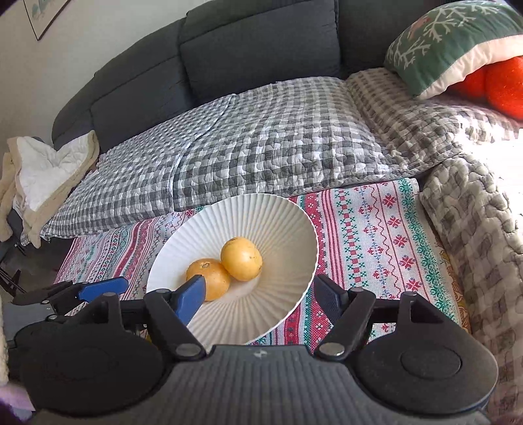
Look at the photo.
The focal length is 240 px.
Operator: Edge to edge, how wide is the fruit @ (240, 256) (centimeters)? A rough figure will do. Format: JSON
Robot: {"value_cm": 4}
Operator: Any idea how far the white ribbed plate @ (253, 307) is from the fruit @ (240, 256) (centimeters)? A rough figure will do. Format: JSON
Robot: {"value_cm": 5}
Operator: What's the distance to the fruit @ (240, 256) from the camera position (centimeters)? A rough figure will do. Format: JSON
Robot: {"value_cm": 25}
